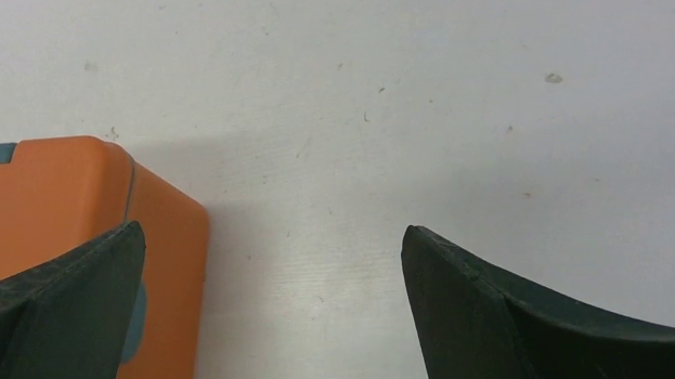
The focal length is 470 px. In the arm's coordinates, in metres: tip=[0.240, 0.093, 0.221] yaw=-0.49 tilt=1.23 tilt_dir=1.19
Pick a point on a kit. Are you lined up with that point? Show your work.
Kit: at (40, 208)
Spot straight below the gripper: (366, 296)
Error right in the picture ~ -0.162 m
Error up in the picture ~ 0.040 m
Picture right, in the arm's axes = (cos(yaw), sin(yaw)) = (cos(-0.49), sin(-0.49)) = (0.882, -0.471)
Picture up, in the arm's axes = (-sin(yaw), cos(yaw)) = (0.471, 0.882)
Move = error right * picture right + error up * picture up = -0.162 * (0.882, -0.471) + 0.040 * (0.471, 0.882) = (-0.124, 0.112) m
Target = tip + move = (0.240, 0.093) + (-0.124, 0.112) = (0.116, 0.205) m
Length of the move = sqrt((-0.124)**2 + 0.112**2) = 0.167 m
Lined up (within 0.02 m)? 0.167 >= 0.02, so no
